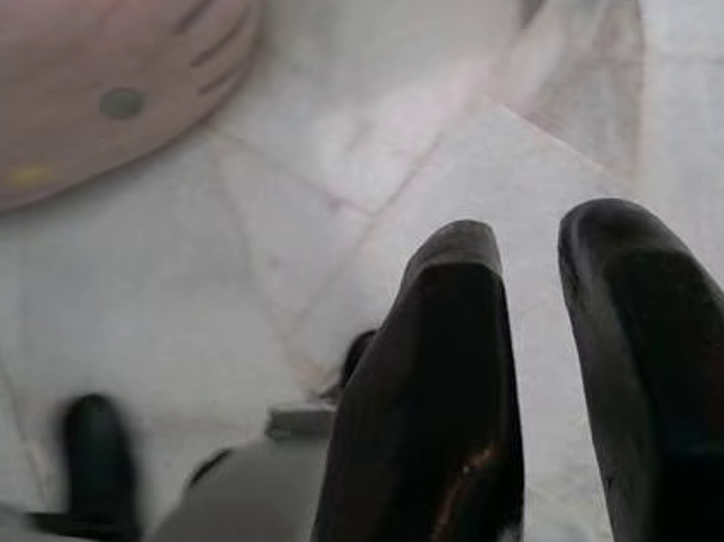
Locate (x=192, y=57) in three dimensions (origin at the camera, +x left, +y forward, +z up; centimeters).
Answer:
(13.8, 56.4, 17.5)

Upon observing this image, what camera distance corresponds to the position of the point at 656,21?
59.7 centimetres

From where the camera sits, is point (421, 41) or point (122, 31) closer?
point (122, 31)

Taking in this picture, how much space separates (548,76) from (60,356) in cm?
51.6

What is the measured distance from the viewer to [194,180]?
650 mm

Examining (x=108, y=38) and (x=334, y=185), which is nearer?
(x=108, y=38)

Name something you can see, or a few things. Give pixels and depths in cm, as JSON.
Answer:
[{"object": "pink pillow", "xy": [26, 0], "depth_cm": 42.5}]

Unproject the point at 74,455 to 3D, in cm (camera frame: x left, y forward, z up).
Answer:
(24.5, 63.2, -15.7)

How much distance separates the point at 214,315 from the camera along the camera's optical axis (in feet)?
2.136

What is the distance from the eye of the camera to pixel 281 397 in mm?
646

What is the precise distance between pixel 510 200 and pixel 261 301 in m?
0.246

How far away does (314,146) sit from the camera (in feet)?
2.098

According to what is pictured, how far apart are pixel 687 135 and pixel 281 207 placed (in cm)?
37.8

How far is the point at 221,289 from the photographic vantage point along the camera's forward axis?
2.133ft

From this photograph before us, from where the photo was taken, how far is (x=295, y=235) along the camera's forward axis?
25.29 inches

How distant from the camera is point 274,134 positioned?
2.110ft

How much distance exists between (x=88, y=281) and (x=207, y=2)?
0.939 ft
